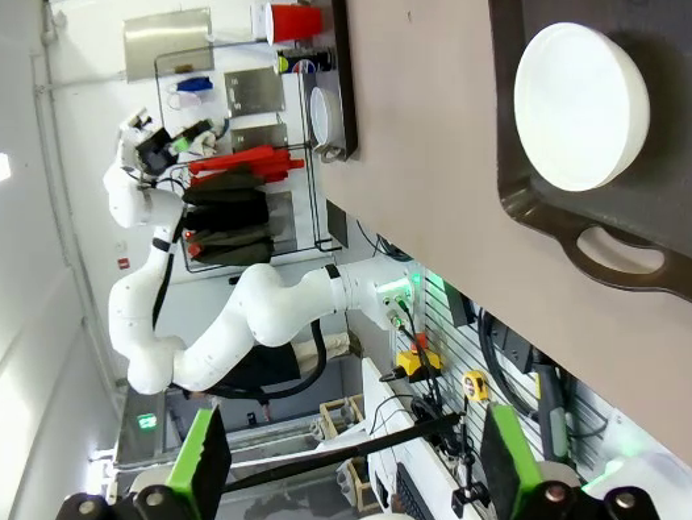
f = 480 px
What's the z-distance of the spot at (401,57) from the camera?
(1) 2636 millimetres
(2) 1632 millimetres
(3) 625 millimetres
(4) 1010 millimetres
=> 3
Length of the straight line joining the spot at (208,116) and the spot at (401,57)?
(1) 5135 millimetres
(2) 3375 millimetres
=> 2
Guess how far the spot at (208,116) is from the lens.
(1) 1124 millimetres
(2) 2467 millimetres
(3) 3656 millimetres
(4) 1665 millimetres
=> 3
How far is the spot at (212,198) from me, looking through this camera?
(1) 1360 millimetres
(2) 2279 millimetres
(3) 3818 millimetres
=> 3
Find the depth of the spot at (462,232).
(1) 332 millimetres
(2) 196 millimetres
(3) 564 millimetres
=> 3
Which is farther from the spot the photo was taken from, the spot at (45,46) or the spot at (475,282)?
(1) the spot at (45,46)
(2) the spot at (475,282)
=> 1
